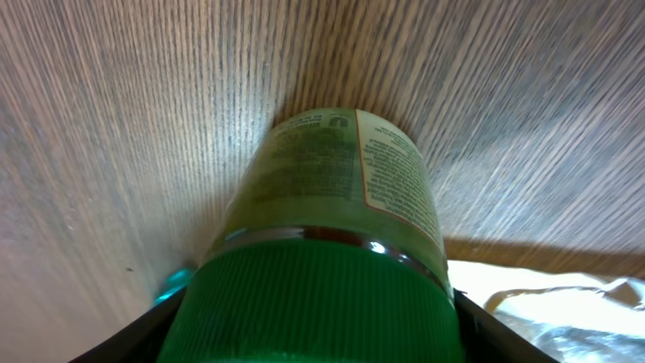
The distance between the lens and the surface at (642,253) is 13.1 centimeters.
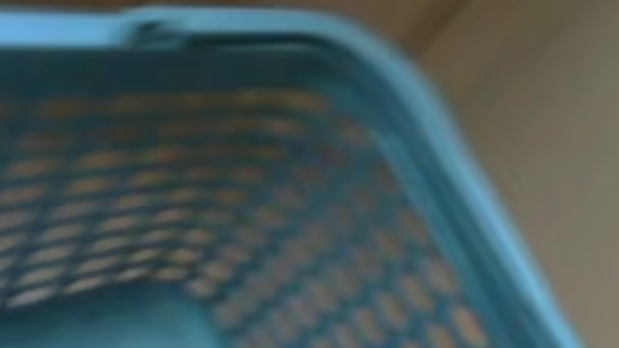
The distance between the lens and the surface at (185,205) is 53.2 centimeters.
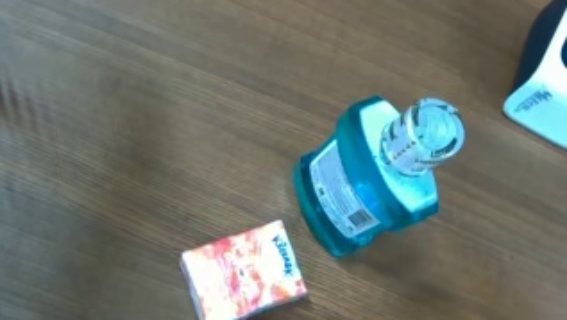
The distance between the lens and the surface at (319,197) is 38.9 centimeters.
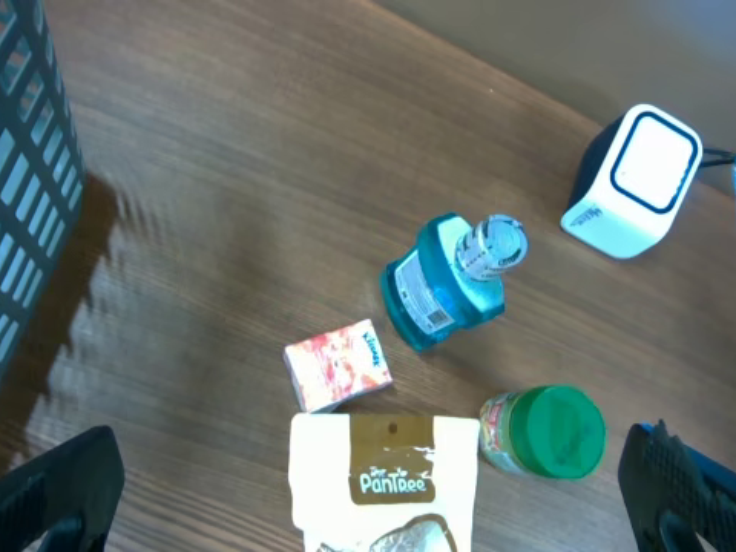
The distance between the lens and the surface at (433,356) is 43.4 centimeters.
